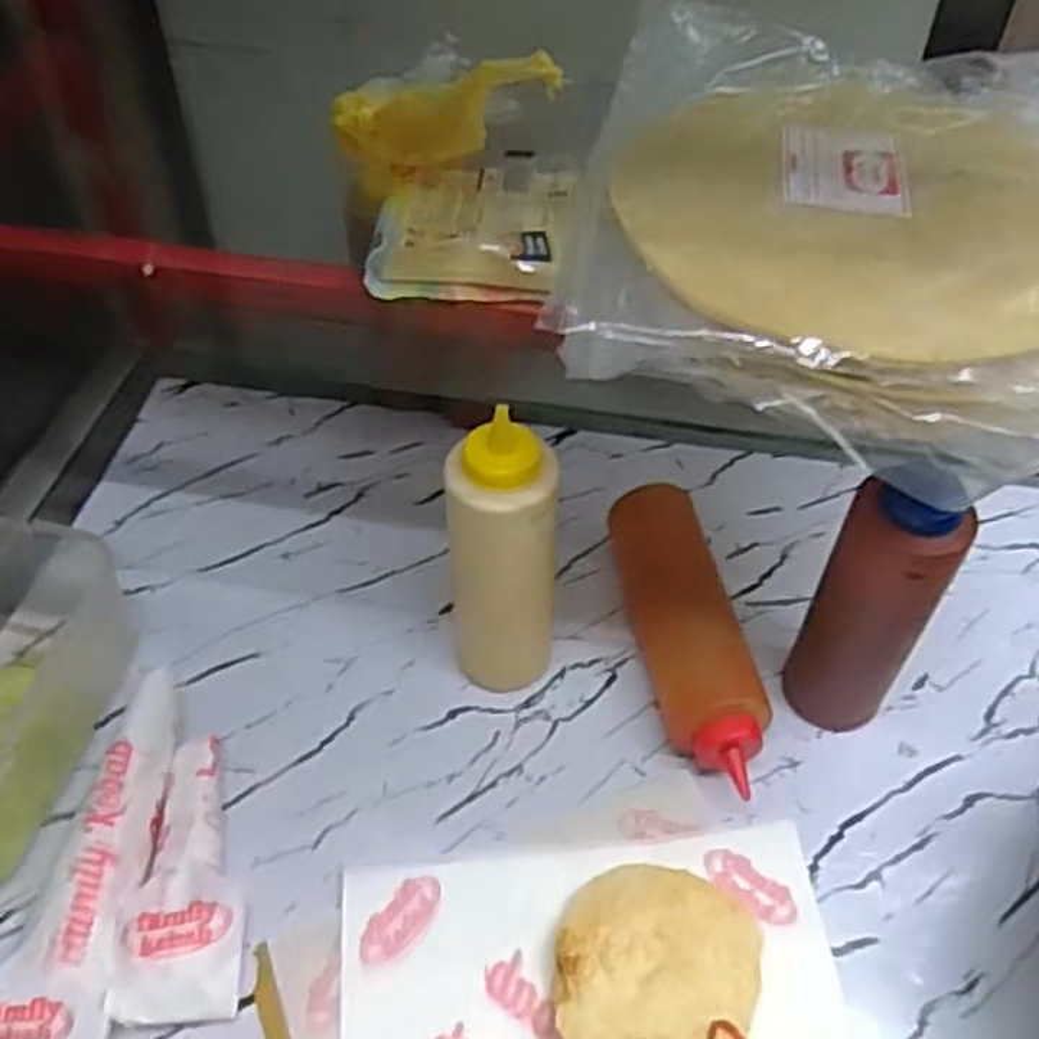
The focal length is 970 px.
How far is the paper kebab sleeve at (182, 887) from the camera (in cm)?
51.5
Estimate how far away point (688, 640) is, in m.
0.58
